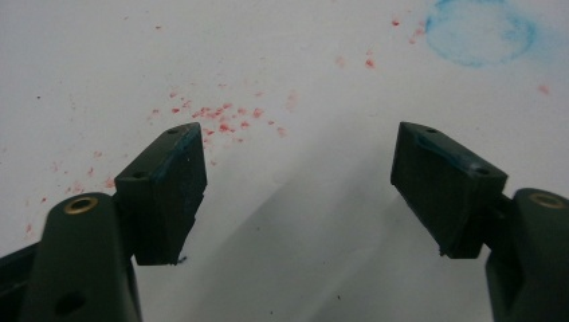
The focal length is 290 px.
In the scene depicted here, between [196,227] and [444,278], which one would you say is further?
[196,227]

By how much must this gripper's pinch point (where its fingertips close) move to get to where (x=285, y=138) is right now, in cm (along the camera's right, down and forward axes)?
(-0.4, -0.5, 2.4)

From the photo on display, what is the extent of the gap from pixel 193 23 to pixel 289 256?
15.3 cm

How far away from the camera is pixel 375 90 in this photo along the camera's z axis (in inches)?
5.27

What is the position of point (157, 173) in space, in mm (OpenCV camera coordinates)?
(-32, 3, 74)

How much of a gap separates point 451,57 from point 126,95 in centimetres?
16.9

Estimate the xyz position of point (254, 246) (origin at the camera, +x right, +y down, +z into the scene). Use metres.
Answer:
(-0.012, 0.033, 0.114)

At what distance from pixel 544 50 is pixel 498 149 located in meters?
0.055

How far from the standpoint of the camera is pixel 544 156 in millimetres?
107

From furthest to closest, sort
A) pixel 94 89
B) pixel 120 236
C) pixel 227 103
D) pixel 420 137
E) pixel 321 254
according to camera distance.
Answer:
pixel 94 89 → pixel 227 103 → pixel 321 254 → pixel 420 137 → pixel 120 236

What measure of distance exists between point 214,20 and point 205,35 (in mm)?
13

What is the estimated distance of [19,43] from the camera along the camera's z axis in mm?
209

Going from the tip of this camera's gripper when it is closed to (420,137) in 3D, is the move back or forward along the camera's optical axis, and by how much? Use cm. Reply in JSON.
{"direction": "back", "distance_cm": 2.0}

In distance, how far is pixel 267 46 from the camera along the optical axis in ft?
0.522

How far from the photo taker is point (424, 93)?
128mm

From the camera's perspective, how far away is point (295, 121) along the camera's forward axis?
5.31 inches

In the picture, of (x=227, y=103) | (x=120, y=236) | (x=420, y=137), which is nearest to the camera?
(x=120, y=236)

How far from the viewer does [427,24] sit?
0.144m

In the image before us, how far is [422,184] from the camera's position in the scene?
89 millimetres

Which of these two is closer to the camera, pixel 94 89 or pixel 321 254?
pixel 321 254

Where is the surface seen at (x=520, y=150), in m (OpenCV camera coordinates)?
(0.090, -0.004, 0.110)

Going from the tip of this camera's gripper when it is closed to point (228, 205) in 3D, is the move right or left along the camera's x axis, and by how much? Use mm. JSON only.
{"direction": "left", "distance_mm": 28}

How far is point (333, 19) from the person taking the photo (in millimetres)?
159

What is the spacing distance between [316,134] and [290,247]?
5.0 cm

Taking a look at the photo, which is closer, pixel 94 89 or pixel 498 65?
pixel 498 65

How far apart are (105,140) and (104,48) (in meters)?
0.075

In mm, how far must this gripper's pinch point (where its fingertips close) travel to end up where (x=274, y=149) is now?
25
